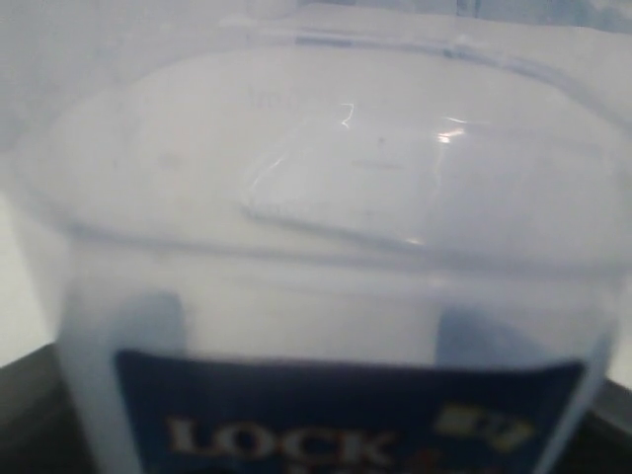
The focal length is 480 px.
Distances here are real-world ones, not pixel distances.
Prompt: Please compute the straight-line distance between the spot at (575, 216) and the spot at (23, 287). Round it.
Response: Roughly 29 centimeters.

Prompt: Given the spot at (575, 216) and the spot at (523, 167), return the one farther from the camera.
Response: The spot at (523, 167).

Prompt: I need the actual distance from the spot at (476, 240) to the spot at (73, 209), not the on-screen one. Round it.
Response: Roughly 22 centimeters.

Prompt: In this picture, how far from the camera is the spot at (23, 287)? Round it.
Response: Roughly 22 centimeters.

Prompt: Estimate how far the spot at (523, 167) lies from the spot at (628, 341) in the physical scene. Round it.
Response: Roughly 16 centimeters.

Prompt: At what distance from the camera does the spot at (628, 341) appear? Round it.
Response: Roughly 21 centimeters.

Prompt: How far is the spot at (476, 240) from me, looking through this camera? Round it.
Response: Roughly 26 centimeters.

